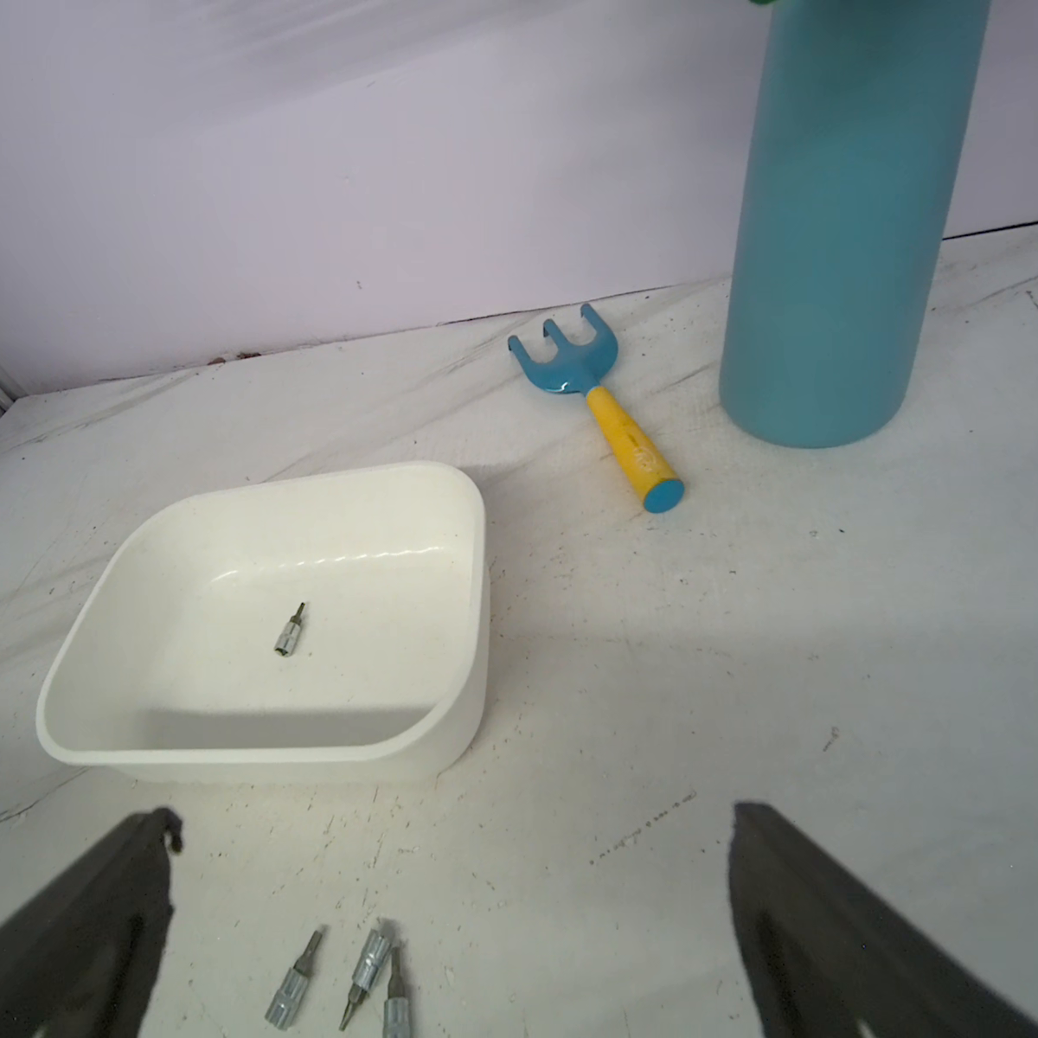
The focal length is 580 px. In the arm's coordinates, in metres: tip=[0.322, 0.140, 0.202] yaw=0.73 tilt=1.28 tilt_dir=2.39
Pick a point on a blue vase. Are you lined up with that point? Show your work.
Blue vase: at (836, 226)
Going straight down, the gripper lands at: (588, 1018)
Offset right in the image ≈ 0.170 m
Offset up in the image ≈ 0.237 m
Image right, in the arm's axes = (cos(yaw), sin(yaw)) = (cos(0.73), sin(0.73)) = (0.745, 0.667)
Image up, in the arm's axes = (-sin(yaw), cos(yaw)) = (-0.667, 0.745)
Move = offset right × image right + offset up × image up = 0.170 × (0.745, 0.667) + 0.237 × (-0.667, 0.745) = (-0.031, 0.290) m
New position = tip + move = (0.322, 0.140) + (-0.031, 0.290) = (0.291, 0.430) m
Distance to move = √((-0.031)² + 0.290²) = 0.292 m
Lined up (within 0.02 m)? 0.292 ≥ 0.02, so no
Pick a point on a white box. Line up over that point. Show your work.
White box: at (269, 762)
Going straight down, the gripper lands at: (588, 1018)
Offset right in the image ≈ -0.113 m
Offset up in the image ≈ 0.074 m
Image right, in the arm's axes = (cos(yaw), sin(yaw)) = (cos(0.73), sin(0.73)) = (0.745, 0.667)
Image up, in the arm's axes = (-sin(yaw), cos(yaw)) = (-0.667, 0.745)
Move = offset right × image right + offset up × image up = -0.113 × (0.745, 0.667) + 0.074 × (-0.667, 0.745) = (-0.134, -0.020) m
New position = tip + move = (0.322, 0.140) + (-0.134, -0.020) = (0.188, 0.120) m
Distance to move = √((-0.134)² + (-0.020)²) = 0.135 m
Lined up before moving (within 0.02 m)? 0.135 ≥ 0.02, so no
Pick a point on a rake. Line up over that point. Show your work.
Rake: at (611, 426)
Going straight down, the gripper lands at: (588, 1018)
Offset right in the image ≈ 0.066 m
Offset up in the image ≈ 0.273 m
Image right, in the arm's axes = (cos(yaw), sin(yaw)) = (cos(0.73), sin(0.73)) = (0.745, 0.667)
Image up, in the arm's axes = (-sin(yaw), cos(yaw)) = (-0.667, 0.745)
Move = offset right × image right + offset up × image up = 0.066 × (0.745, 0.667) + 0.273 × (-0.667, 0.745) = (-0.133, 0.247) m
New position = tip + move = (0.322, 0.140) + (-0.133, 0.247) = (0.189, 0.387) m
Distance to move = √((-0.133)² + 0.247²) = 0.281 m
Lined up before moving (within 0.02 m)? 0.281 ≥ 0.02, so no
